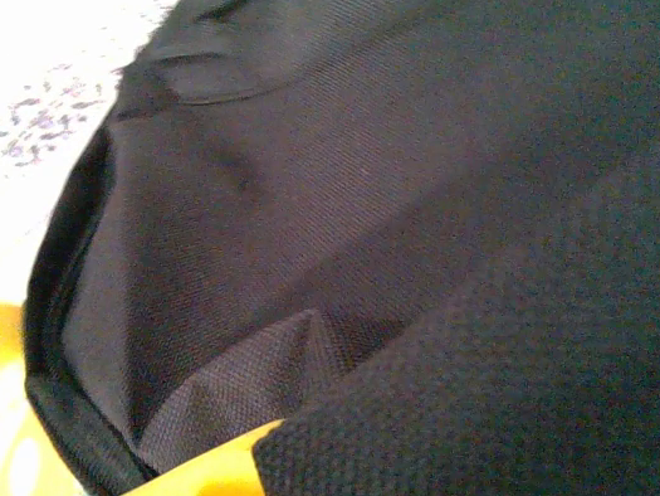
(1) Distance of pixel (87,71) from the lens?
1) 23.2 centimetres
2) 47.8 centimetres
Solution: 2
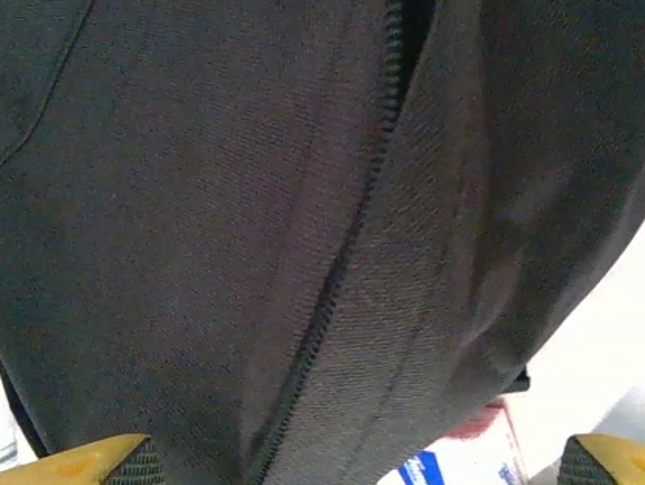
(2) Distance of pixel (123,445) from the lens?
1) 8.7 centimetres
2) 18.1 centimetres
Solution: 1
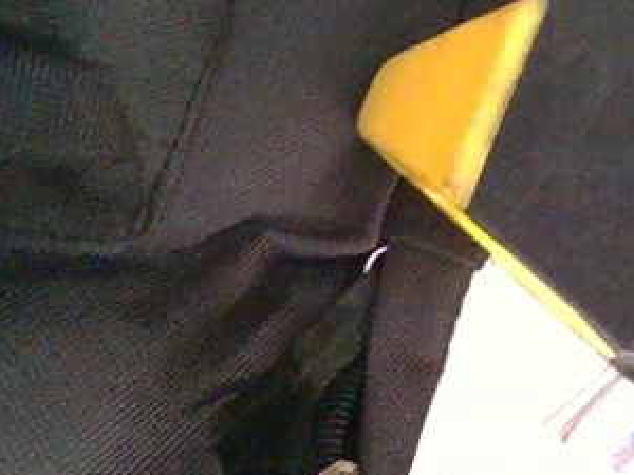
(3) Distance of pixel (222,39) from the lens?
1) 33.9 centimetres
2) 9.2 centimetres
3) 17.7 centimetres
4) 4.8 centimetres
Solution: 3
